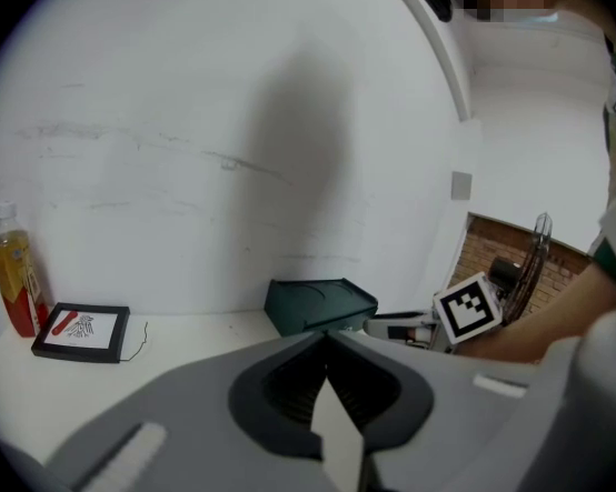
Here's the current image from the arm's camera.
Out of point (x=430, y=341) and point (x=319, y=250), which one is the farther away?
point (x=319, y=250)
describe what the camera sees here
A wide-angle view past dark gripper fingers to a white surface against a scuffed white wall, with a bottle, a black-framed picture and a dark green container, plus a person's arm and a black-and-white marker on the right.
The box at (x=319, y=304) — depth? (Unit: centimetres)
32.9cm
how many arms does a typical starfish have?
Five
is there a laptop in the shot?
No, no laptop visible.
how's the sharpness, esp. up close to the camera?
Soft overall, nearby gripper parts blurry.
